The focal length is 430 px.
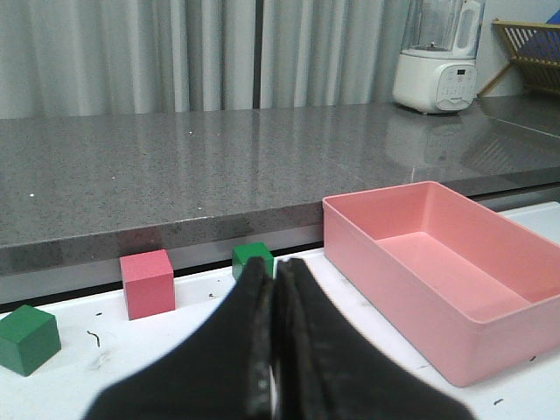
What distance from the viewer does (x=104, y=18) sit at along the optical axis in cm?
106.5

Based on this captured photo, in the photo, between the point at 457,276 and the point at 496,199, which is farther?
the point at 496,199

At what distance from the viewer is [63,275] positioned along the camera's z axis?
58.0 cm

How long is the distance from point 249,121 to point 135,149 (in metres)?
0.346

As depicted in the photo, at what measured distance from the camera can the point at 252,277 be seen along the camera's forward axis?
0.107 meters

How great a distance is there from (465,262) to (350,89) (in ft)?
2.723

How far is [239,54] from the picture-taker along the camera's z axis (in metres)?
1.205

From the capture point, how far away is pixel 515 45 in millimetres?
1583

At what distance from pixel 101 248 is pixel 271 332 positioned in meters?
0.545

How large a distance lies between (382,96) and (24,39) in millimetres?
1057

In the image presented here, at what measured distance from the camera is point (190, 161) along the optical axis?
32.95 inches

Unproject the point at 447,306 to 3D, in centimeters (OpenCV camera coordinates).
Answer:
(17.9, 12.5, 46.5)

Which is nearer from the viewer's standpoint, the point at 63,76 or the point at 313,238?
the point at 313,238

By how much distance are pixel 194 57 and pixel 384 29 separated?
60.9 cm

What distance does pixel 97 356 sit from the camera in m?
0.504

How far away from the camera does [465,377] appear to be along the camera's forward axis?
1.552 ft

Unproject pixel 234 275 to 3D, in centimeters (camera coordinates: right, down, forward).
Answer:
(-6.9, 12.7, 64.6)

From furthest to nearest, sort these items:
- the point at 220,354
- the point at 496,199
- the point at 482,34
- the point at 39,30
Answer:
the point at 482,34 → the point at 39,30 → the point at 496,199 → the point at 220,354

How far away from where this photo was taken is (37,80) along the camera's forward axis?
3.474 ft

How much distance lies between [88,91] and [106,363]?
0.797 meters

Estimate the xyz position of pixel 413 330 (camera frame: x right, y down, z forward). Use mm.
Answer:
(162, 171, 527)

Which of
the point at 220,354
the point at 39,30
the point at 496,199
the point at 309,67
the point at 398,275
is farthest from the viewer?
the point at 309,67
